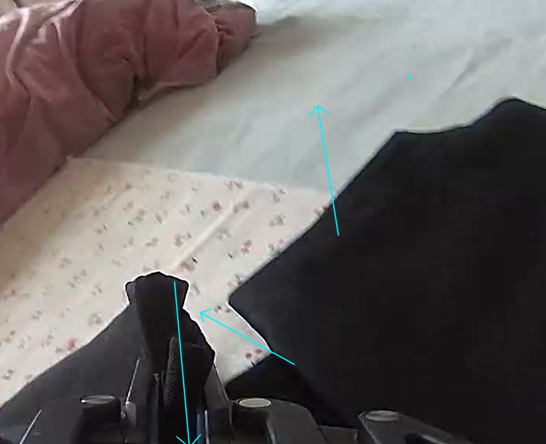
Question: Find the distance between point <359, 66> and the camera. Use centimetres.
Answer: 57.4

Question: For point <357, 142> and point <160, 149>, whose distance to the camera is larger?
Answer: point <160, 149>

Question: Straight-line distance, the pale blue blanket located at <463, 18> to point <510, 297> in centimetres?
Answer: 41.8

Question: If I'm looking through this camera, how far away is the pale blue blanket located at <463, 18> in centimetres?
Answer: 56.4

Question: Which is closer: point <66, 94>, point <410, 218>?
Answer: point <410, 218>

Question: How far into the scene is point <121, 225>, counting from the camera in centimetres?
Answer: 51.4

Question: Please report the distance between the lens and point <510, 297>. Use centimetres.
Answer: 23.8

